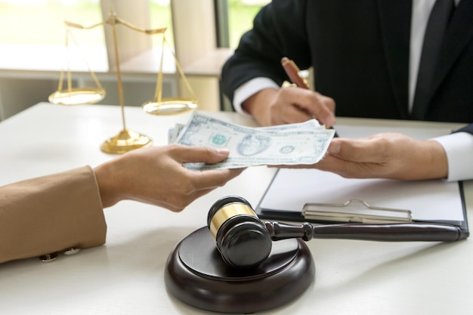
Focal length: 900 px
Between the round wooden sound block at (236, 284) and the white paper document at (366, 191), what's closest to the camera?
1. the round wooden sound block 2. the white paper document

1.

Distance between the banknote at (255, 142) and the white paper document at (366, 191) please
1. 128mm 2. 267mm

1.

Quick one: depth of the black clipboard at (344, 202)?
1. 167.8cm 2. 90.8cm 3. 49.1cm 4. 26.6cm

2.

